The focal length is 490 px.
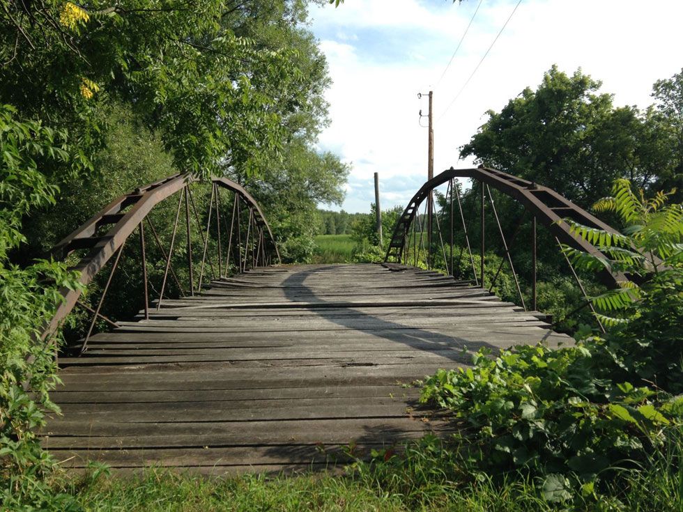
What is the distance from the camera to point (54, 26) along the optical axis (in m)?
5.00

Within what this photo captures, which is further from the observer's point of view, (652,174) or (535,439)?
(652,174)

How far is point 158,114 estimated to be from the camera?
16391mm

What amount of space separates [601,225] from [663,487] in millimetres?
3518

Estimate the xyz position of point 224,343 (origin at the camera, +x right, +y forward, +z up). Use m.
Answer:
(-1.08, 4.51, -0.81)

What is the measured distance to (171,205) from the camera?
48.1 ft

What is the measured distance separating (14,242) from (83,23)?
3253 millimetres

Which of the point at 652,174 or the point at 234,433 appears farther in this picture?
the point at 652,174

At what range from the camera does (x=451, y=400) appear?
2936 millimetres

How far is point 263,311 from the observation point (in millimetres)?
6133

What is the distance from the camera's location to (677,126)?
71.6ft

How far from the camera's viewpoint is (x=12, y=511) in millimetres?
2080

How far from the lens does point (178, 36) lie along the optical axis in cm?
670

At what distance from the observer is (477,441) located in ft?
8.23

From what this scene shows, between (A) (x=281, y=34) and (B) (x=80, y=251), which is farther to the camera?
(A) (x=281, y=34)

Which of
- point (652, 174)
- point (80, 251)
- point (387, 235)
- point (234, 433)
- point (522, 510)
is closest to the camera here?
point (522, 510)

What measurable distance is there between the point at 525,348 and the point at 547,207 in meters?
2.93

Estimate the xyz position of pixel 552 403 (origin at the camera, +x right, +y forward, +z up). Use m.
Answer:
(1.01, 2.36, -0.71)

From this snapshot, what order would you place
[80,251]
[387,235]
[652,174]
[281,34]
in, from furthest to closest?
[387,235] > [652,174] > [281,34] > [80,251]

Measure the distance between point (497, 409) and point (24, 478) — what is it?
2.26 metres

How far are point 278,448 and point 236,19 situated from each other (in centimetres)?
1917

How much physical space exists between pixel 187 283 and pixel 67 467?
1447 centimetres

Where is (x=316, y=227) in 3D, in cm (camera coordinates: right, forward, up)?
(-121, 2328, 136)
